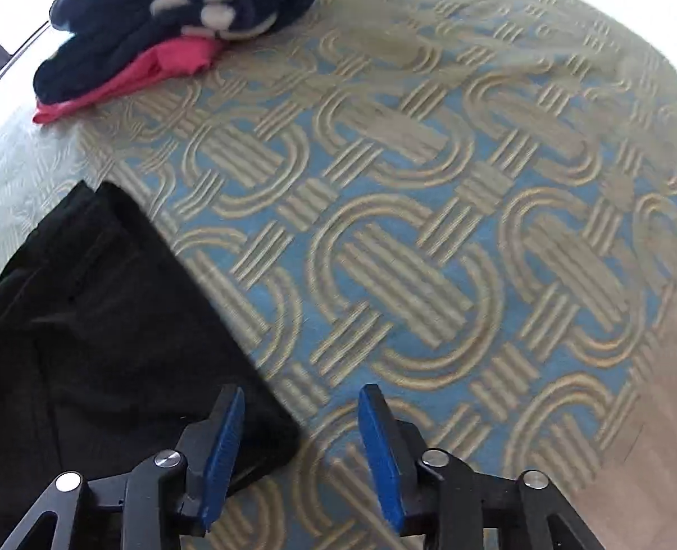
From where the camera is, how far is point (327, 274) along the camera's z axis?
155 mm

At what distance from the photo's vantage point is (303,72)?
20.8 cm

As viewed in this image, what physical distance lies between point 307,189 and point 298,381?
9.4 centimetres

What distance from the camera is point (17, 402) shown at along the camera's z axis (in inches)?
5.71

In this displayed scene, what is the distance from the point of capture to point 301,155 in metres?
0.18

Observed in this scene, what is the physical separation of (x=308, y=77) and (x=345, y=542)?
0.26 meters

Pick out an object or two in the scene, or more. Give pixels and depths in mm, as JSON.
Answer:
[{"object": "folded navy spotted garment", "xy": [183, 16], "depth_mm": 197}]

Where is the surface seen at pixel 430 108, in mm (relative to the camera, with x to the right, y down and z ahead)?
(54, -96, 180)

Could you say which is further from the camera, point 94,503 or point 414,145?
point 414,145

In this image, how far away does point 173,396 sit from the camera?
0.14m

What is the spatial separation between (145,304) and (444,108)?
194mm

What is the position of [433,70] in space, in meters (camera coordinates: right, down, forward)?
(0.064, -0.133, 0.191)

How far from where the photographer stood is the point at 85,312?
158 millimetres

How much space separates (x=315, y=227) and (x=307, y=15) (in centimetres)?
21.5

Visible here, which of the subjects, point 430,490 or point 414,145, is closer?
point 430,490

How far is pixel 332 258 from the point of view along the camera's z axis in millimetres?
157

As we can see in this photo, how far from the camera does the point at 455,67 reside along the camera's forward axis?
0.624 feet
